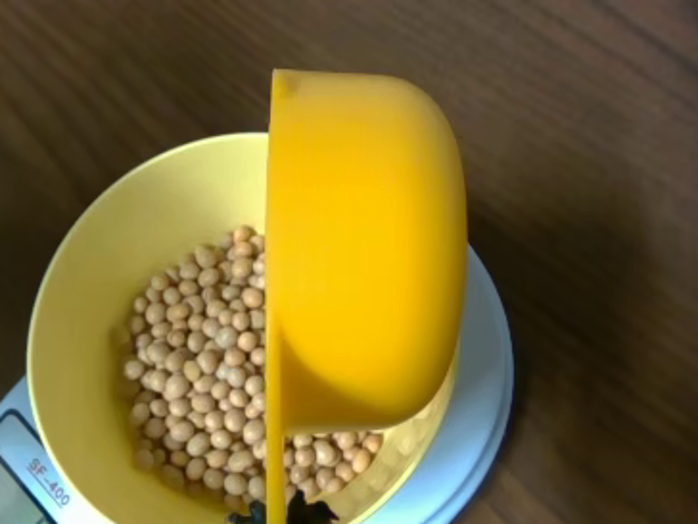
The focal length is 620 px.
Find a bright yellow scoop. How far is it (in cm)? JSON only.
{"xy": [367, 190], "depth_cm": 8.9}
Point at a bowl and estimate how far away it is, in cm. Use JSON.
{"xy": [190, 192], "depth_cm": 19.6}
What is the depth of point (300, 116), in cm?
9.3
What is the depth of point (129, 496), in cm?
17.5
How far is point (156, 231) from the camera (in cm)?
20.3
